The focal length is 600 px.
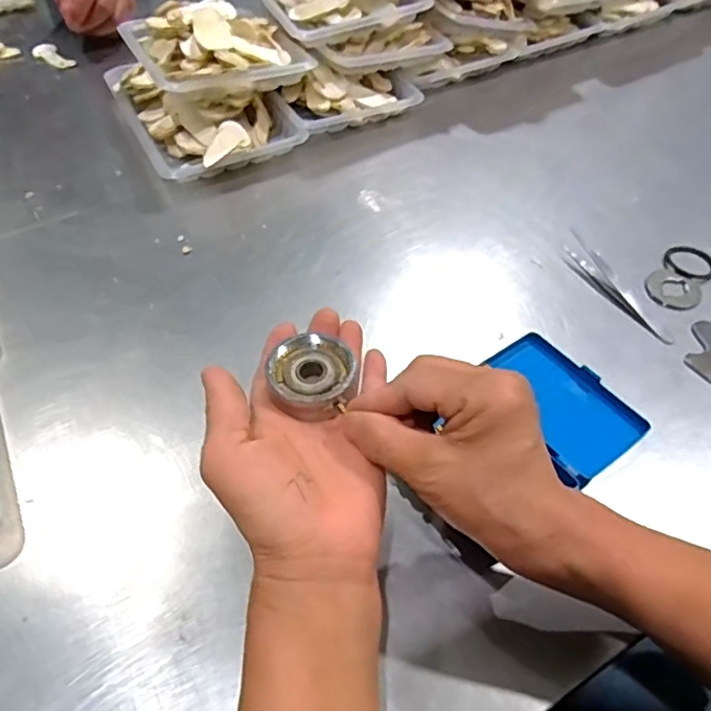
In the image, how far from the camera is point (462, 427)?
26.9 centimetres

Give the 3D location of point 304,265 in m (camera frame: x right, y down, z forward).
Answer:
(-0.042, -0.075, 0.496)

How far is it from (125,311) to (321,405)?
22.3 centimetres

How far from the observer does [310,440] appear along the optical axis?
0.31m

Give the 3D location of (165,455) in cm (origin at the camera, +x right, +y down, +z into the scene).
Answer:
(-12.4, 6.5, 39.0)

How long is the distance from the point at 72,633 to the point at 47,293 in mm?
263

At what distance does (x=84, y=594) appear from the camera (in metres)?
0.33

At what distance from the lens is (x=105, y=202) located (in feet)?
1.77

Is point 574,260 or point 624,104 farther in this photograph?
point 624,104

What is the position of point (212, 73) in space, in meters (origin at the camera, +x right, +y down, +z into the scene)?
(-0.123, -0.242, 0.519)

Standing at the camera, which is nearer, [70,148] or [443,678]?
[443,678]

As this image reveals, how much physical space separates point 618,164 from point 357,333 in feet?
1.40

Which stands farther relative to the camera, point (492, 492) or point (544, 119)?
point (544, 119)

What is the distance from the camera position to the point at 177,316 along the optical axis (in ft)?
1.51

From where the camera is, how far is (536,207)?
0.56 metres

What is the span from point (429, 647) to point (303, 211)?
36.2cm

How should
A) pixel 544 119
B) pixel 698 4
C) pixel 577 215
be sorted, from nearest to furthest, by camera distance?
1. pixel 577 215
2. pixel 544 119
3. pixel 698 4

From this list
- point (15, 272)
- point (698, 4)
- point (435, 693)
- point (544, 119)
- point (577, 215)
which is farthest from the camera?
point (698, 4)

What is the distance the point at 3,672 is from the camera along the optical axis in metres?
0.30

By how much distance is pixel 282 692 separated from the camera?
245 mm

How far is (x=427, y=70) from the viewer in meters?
0.66

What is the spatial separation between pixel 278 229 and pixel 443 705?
375 millimetres

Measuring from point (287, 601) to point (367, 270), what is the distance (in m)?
0.30
